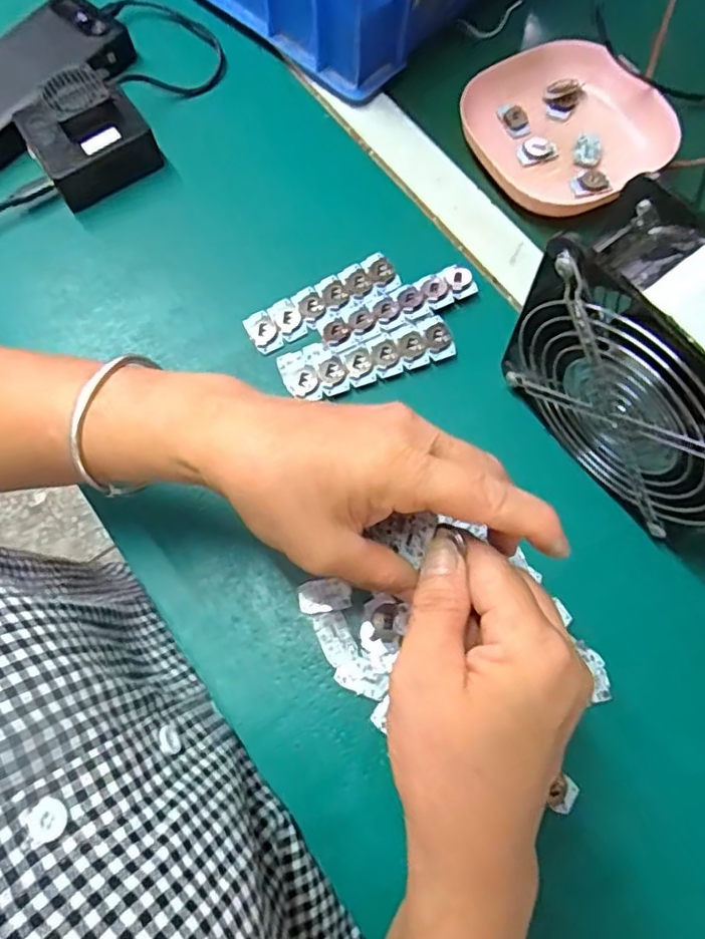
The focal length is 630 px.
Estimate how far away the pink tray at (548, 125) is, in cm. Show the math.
Edges: (493, 180), (649, 83)
True span: about 13.6 cm
Span in pixels = sqrt((649 - 493)^2 + (180 - 83)^2) = 184 px
Distance = focal length * true span / span in pixels = 630 * 13.6 / 184 = 46.6 cm
